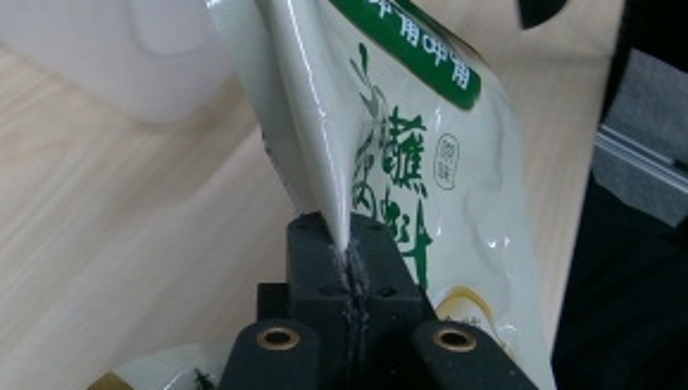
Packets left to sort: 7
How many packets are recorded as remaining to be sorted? 7 packets
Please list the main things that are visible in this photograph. The photograph shows a black gripper, a pale packet with green Chinese lettering, part of another packet, a translucent white container and a light wood-patterned surface.
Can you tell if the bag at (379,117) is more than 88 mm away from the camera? Yes
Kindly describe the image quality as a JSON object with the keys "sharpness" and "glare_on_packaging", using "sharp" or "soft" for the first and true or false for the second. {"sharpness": "soft", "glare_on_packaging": true}
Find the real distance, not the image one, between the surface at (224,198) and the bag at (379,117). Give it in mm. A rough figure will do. 121 mm
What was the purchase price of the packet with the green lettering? The price of the packet cannot be determined from the photograph.
